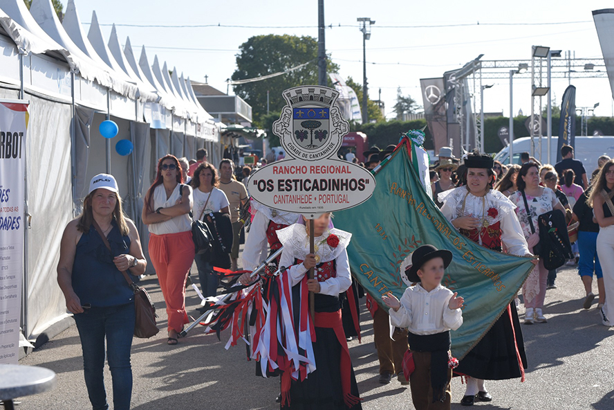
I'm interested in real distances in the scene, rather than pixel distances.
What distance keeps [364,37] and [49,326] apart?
161 ft

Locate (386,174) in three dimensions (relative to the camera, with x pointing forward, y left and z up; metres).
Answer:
(6.48, -0.72, 0.28)

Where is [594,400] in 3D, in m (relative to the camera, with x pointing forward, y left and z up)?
(5.55, -2.23, -1.51)

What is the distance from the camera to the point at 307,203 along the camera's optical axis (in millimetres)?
4773

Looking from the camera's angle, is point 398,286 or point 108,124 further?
point 108,124

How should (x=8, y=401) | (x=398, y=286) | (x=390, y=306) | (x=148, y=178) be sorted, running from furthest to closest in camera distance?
(x=148, y=178), (x=398, y=286), (x=390, y=306), (x=8, y=401)

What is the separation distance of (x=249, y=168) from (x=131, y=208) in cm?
690

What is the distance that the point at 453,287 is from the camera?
598 cm

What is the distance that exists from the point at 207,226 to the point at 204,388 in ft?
9.74

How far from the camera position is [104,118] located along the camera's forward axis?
36.4ft

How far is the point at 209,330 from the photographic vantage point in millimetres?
4961

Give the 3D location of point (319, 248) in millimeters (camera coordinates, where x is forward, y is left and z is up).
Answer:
(4824, -82, -296)

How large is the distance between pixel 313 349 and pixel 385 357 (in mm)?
1646

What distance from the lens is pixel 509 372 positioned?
18.1ft

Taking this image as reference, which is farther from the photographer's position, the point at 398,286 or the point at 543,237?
the point at 543,237

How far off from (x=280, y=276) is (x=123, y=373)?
123cm

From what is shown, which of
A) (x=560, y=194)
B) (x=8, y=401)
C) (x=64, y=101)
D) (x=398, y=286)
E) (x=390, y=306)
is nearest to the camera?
(x=8, y=401)

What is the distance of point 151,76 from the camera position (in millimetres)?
18328

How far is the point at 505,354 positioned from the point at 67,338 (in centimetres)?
495

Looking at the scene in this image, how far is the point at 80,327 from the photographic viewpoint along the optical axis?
4.79 metres

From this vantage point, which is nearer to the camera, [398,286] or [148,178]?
[398,286]

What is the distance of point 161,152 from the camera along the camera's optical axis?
47.0 ft

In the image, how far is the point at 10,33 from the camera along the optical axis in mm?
6738
